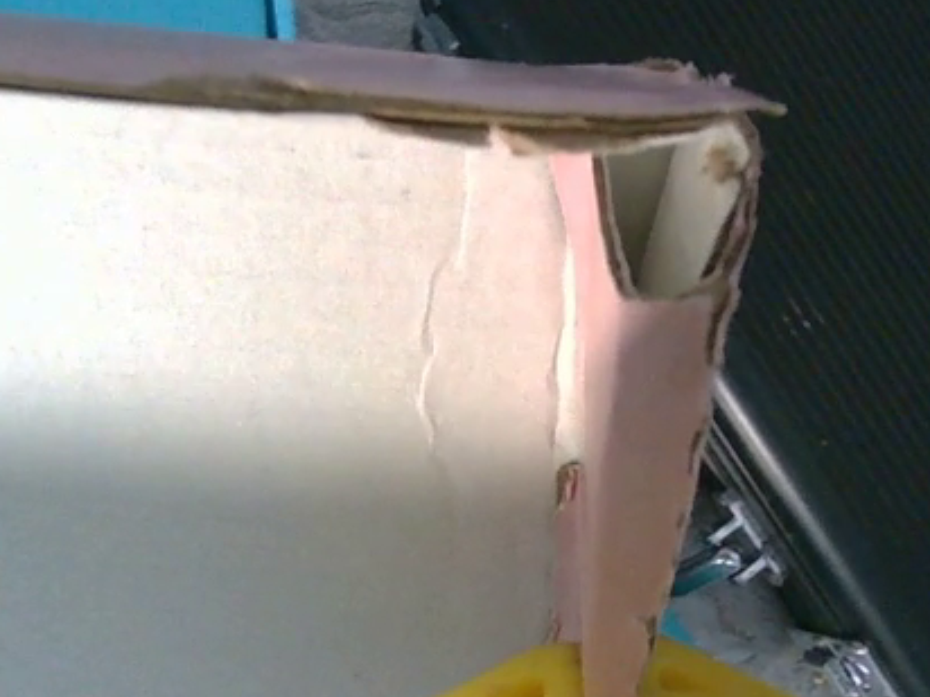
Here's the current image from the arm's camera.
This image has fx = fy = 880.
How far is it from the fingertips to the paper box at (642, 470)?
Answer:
4.0 cm
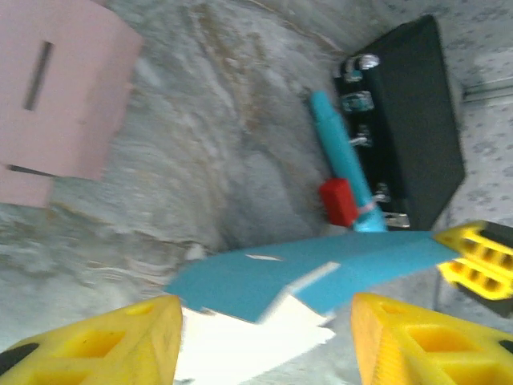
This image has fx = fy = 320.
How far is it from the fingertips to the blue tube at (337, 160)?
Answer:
35.0 cm
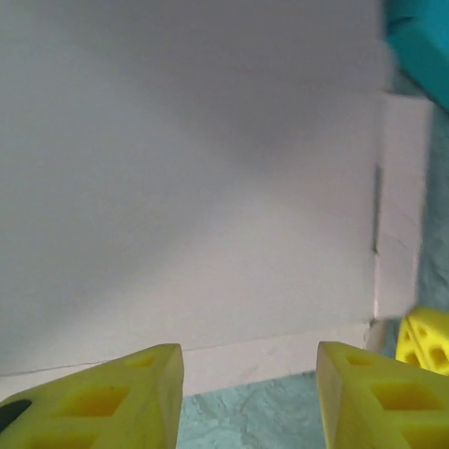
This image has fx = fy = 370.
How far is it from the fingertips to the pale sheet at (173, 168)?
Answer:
14.1 cm
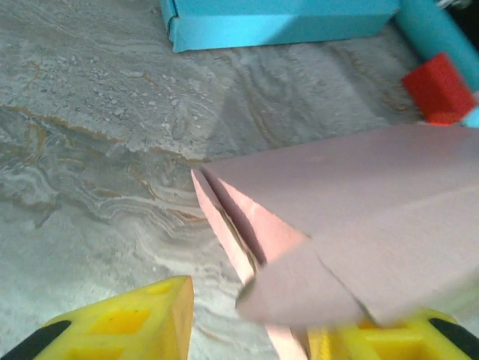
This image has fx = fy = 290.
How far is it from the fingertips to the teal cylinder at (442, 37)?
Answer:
30.1 cm
